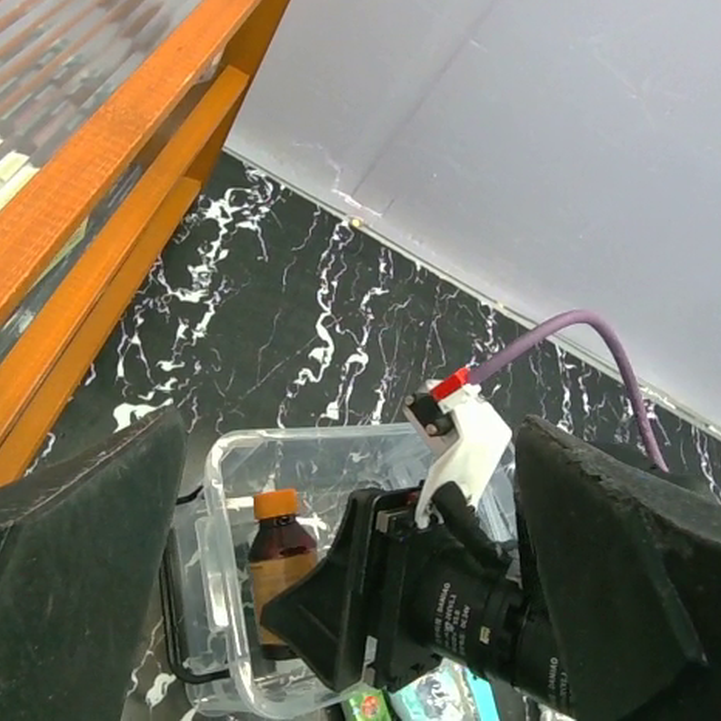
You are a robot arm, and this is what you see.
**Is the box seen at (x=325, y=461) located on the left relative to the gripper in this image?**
yes

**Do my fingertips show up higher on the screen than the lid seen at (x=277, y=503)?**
Yes.

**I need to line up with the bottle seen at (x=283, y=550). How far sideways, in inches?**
1.6 in left, roughly.

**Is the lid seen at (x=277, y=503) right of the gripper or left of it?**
left

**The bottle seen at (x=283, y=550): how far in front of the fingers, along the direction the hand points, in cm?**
I'd say 6.4 cm.

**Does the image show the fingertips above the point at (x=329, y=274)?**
No.

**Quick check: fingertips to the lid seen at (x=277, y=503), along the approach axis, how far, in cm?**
Around 9.4 cm to go.

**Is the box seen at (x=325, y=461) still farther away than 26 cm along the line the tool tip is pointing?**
no

